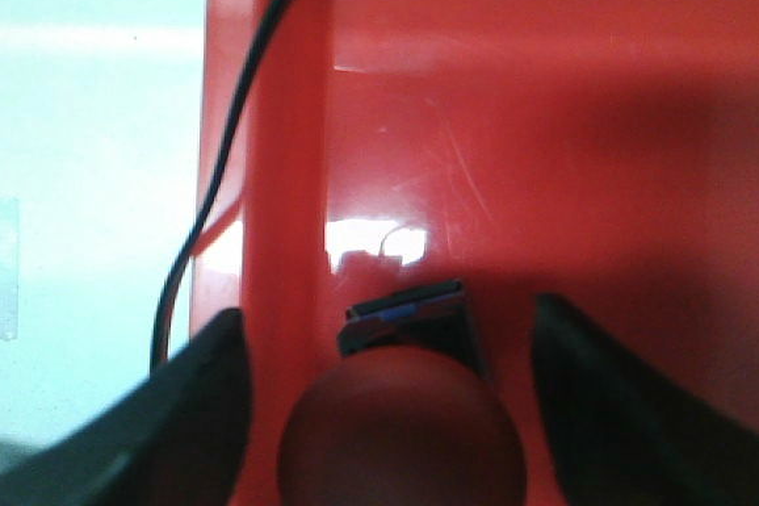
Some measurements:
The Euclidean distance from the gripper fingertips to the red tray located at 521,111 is 8.3 centimetres.
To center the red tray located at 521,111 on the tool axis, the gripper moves 3.3 centimetres to the right and 2.6 centimetres up.
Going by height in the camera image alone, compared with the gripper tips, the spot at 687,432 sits lower.
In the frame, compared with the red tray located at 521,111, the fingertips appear lower.
